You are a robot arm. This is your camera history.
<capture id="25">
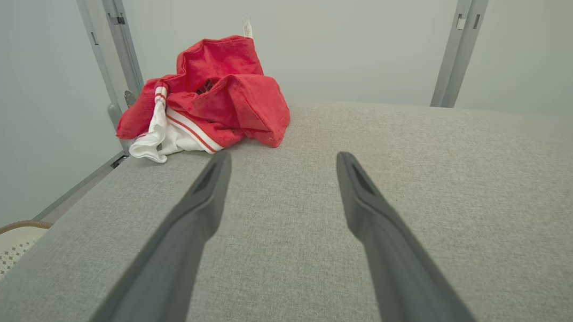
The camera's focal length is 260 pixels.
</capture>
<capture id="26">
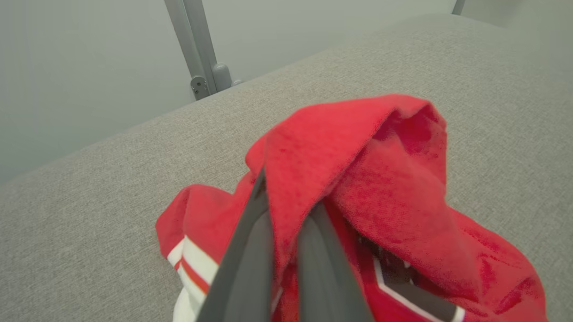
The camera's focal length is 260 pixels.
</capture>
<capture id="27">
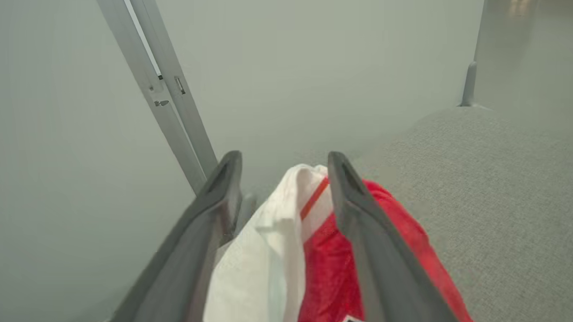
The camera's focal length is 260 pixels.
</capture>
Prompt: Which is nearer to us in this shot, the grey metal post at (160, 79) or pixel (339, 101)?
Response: grey metal post at (160, 79)

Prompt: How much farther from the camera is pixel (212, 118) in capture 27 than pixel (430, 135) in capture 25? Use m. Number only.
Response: 0.110

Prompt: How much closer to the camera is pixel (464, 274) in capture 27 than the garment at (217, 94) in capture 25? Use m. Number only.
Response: 0.072

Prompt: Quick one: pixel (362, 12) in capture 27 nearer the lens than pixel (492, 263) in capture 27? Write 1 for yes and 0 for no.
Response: 0

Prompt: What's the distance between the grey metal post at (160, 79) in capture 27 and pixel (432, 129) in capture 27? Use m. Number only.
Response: 0.451

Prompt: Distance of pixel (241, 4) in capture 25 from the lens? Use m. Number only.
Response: 0.654

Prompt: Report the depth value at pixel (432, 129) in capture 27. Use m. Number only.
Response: 0.426

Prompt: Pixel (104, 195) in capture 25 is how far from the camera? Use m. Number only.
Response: 0.285

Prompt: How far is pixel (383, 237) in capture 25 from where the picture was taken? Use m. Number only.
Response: 0.075

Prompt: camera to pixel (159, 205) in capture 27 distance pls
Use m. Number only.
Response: 0.490

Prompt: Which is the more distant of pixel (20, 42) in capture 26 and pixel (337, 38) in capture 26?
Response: pixel (337, 38) in capture 26

